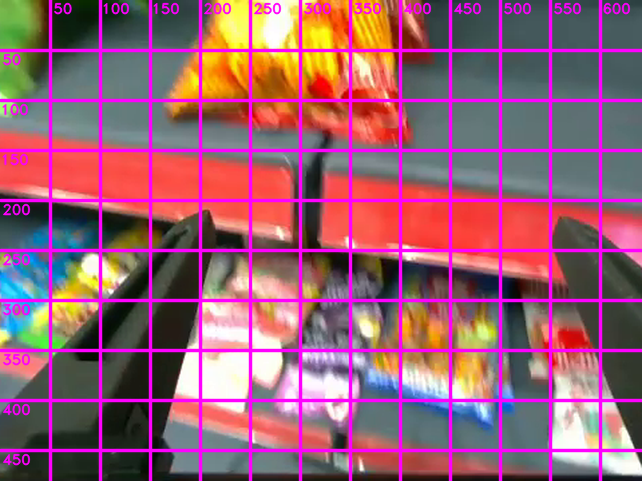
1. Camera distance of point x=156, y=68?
Approximately 351 mm.
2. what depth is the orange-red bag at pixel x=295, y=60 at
Approximately 238 mm.
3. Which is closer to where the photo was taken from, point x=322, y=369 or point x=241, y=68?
Point x=241, y=68.
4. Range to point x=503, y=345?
Approximately 570 mm.
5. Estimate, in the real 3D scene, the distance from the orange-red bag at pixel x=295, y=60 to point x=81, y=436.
Approximately 215 mm.
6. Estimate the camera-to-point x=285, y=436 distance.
Approximately 551 mm.
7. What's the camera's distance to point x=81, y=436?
Approximately 64 mm.
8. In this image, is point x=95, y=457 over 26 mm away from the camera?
Yep.
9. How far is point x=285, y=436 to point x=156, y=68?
Approximately 438 mm.
